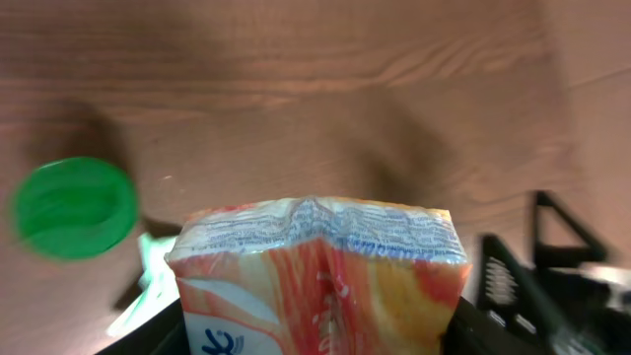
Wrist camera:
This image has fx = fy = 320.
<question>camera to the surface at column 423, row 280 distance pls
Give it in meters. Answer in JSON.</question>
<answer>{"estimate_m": 0.067}</answer>
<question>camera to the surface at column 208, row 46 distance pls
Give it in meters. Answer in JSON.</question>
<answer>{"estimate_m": 0.337}</answer>
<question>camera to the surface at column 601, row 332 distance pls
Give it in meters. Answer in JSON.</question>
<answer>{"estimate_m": 0.216}</answer>
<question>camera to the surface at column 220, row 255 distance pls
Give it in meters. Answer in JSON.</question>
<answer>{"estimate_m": 0.066}</answer>
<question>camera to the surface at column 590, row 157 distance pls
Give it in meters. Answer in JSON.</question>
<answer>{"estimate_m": 0.687}</answer>
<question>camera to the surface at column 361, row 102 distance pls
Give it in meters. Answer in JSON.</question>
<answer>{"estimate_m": 0.429}</answer>
